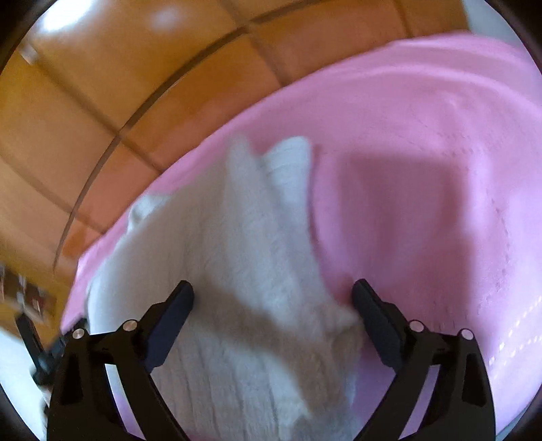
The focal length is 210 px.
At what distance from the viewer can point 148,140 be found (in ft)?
1.370

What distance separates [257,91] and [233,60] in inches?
3.65

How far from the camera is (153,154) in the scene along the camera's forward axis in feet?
1.489

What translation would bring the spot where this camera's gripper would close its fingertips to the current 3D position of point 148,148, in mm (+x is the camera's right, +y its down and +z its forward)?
(-303, -224, 306)

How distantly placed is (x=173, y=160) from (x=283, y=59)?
0.362 meters

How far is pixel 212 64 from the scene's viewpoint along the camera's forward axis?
0.325 m

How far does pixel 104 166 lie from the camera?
411mm

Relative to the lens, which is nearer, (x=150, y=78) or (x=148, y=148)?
(x=150, y=78)

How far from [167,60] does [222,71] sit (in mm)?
123

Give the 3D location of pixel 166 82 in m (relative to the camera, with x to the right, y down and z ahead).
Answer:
(-0.213, -0.291, 0.321)

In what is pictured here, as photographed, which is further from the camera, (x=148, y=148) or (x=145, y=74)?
(x=148, y=148)

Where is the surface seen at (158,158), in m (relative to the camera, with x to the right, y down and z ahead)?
(-0.286, -0.167, 0.468)

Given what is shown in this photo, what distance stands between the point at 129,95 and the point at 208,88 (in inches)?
7.12

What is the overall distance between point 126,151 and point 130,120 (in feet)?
0.293

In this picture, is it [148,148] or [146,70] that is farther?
[148,148]

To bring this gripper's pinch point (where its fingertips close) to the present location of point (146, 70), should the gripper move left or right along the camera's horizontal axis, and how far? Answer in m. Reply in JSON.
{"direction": "left", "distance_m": 0.254}

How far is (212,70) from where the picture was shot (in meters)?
0.335

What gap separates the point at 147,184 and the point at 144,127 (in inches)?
6.86

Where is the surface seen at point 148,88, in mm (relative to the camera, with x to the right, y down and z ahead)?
(-255, -285, 318)

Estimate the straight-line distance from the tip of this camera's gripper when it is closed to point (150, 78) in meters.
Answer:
0.454

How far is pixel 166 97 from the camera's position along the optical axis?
1.151ft

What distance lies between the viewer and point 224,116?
0.426m

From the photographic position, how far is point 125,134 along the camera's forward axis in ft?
1.234

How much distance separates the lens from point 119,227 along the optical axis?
0.566 metres
